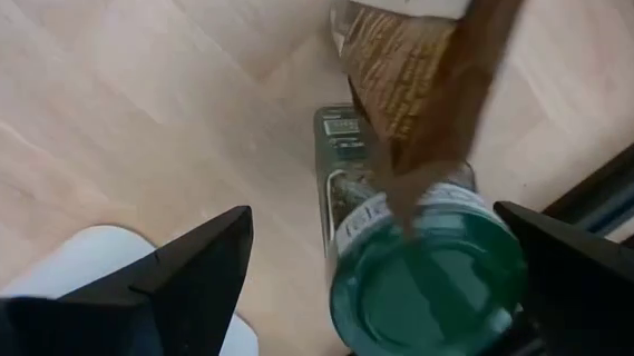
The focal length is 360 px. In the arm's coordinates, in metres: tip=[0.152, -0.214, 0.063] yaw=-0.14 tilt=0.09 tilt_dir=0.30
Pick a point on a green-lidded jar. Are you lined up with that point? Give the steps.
Green-lidded jar: at (428, 267)
Where the gripper would land: (368, 218)
Offset right in the picture ≈ 0.006 m
Offset up in the picture ≈ 0.008 m, after correcting for the viewing angle (in raw pixels, the point is below the landing spot)
Picture right, in the arm's axes = (cos(yaw), sin(yaw)) = (cos(-0.14), sin(-0.14)) = (0.990, -0.140)
Picture up, in the arm's axes = (-sin(yaw), cos(yaw)) = (0.140, 0.990)
Move = offset right · picture right + offset up · picture up = 0.006 · (0.990, -0.140) + 0.008 · (0.140, 0.990) = (0.007, 0.007) m
Target = tip + move = (0.152, -0.214) + (0.007, 0.007) = (0.159, -0.207) m
Length of the move = √(0.007² + 0.007²) = 0.010 m
Lined up (within 0.02 m)? 0.010 < 0.02, so yes
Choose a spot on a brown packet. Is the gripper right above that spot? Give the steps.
Brown packet: at (432, 38)
Where the gripper would land: (368, 218)
Offset right in the picture ≈ 0.005 m
Offset up in the picture ≈ 0.052 m
Picture right, in the arm's axes = (cos(yaw), sin(yaw)) = (cos(-0.14), sin(-0.14)) = (0.990, -0.140)
Picture up, in the arm's axes = (-sin(yaw), cos(yaw)) = (0.140, 0.990)
Move = offset right · picture right + offset up · picture up = 0.005 · (0.990, -0.140) + 0.052 · (0.140, 0.990) = (0.012, 0.051) m
Target = tip + move = (0.152, -0.214) + (0.012, 0.051) = (0.164, -0.163) m
Length of the move = √(0.012² + 0.051²) = 0.052 m
Lined up (within 0.02 m)? 0.052 ≥ 0.02, so no
